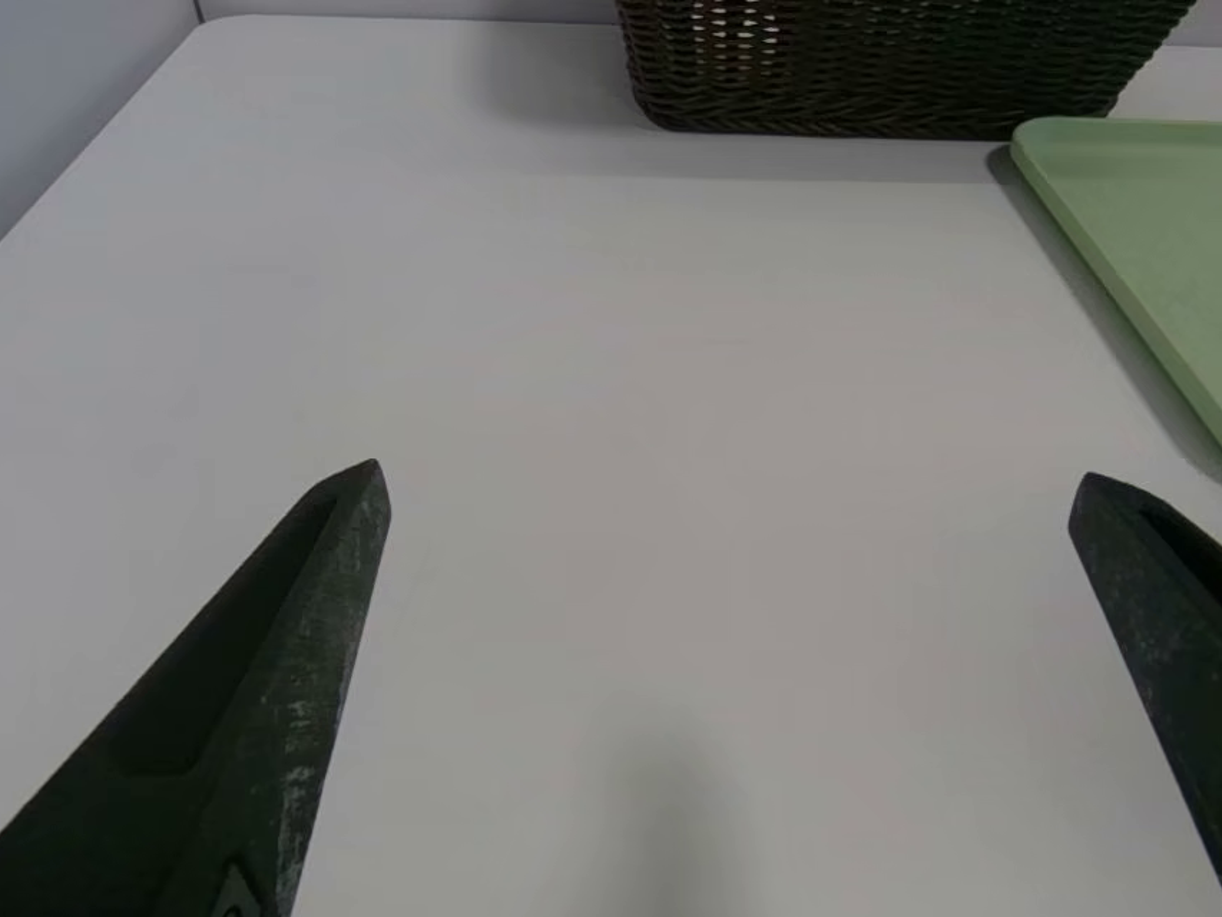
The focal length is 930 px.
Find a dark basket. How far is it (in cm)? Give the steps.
Location: (940, 69)
Endpoints: (629, 69), (1138, 69)
Apparent size = 1138 − 629 = 509 px
True size ≈ 23.8 cm
Depth = focal length × true size / apparent size = 930 × 23.8 / 509 = 43.5 cm
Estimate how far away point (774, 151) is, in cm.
44.0
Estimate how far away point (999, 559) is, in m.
0.254
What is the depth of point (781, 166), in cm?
42.7
